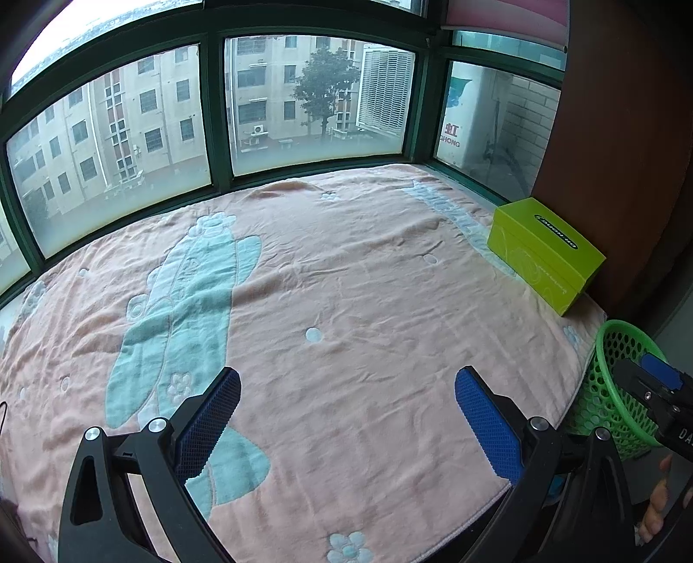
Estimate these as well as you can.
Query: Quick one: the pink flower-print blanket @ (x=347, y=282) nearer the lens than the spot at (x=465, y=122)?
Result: Yes.
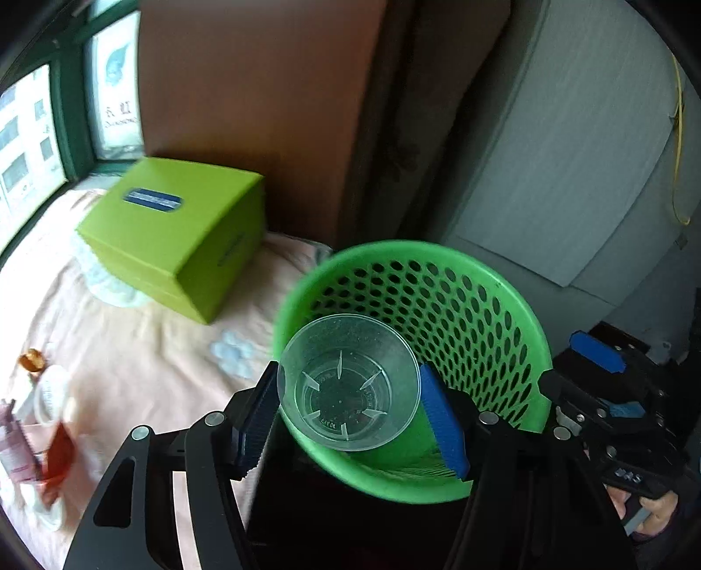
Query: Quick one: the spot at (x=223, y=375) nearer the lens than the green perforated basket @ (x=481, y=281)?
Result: Yes.
